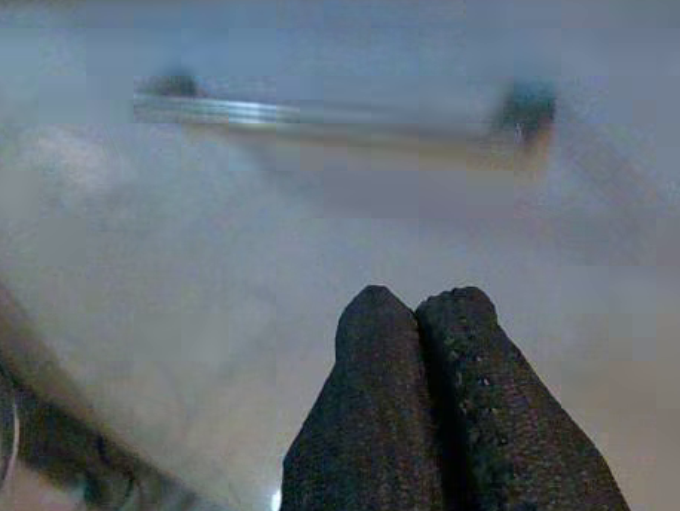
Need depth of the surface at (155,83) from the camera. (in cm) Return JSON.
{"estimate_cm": 29.5}
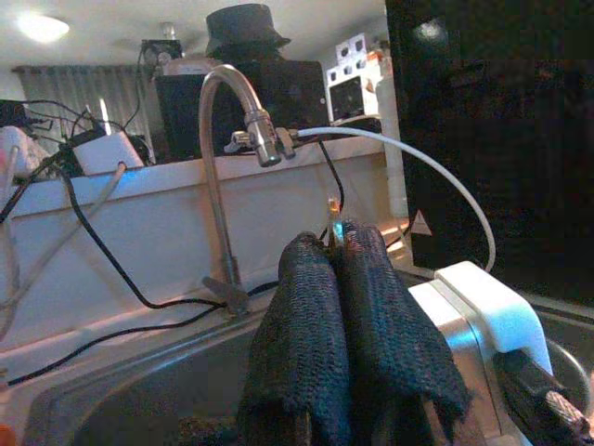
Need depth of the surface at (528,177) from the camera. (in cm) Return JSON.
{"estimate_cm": 43.2}
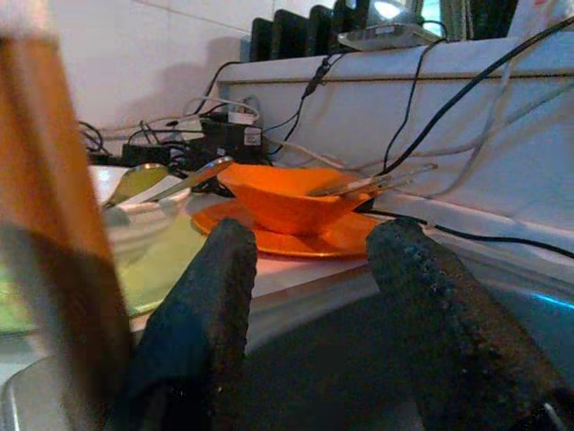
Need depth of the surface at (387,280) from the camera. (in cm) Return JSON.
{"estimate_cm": 9.0}
